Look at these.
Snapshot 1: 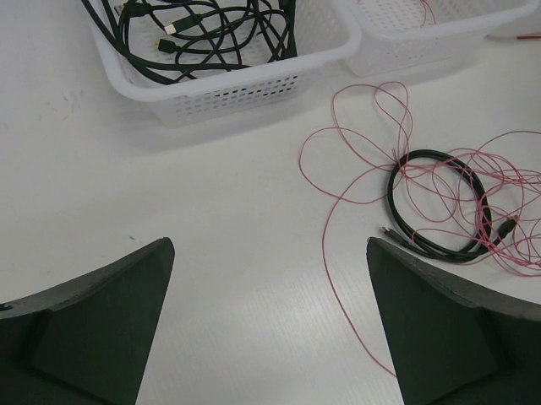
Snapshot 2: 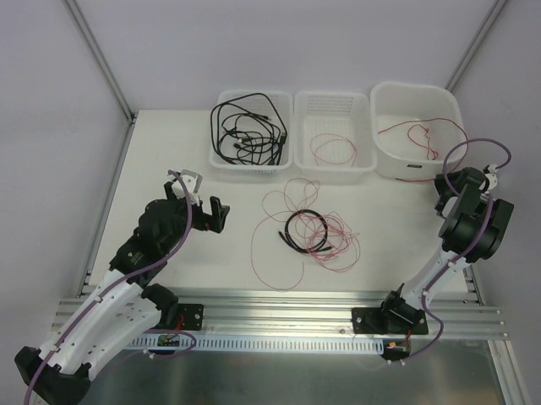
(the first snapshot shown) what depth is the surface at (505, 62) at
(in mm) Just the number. 507
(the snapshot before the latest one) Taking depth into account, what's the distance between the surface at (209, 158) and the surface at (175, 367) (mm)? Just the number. 219
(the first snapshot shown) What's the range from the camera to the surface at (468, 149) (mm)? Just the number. 433
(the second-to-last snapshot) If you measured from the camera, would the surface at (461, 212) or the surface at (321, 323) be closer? surface at (321, 323)
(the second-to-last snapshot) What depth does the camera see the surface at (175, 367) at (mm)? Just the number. 302
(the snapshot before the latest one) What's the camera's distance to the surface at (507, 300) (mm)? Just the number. 80
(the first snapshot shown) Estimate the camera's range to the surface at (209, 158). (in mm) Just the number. 383
